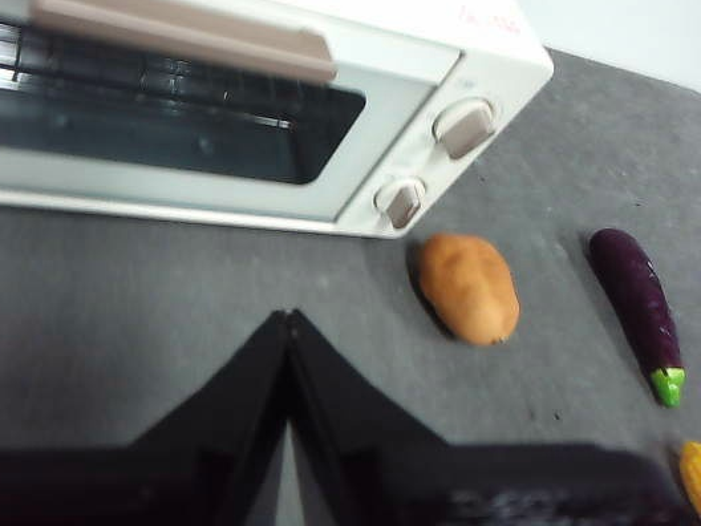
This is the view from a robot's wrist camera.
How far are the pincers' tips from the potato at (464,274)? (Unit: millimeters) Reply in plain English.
The straight-line distance between the gripper tips and the potato at (464,274) is 352 millimeters.
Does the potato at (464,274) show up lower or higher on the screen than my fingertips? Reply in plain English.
In the image, the potato at (464,274) appears higher than the fingertips.
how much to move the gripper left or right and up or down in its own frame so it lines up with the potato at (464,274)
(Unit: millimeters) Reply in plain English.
The sideways and vertical offset from the gripper's axis to the potato at (464,274) is 131 millimeters to the right and 132 millimeters down.
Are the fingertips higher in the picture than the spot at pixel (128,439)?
Yes.
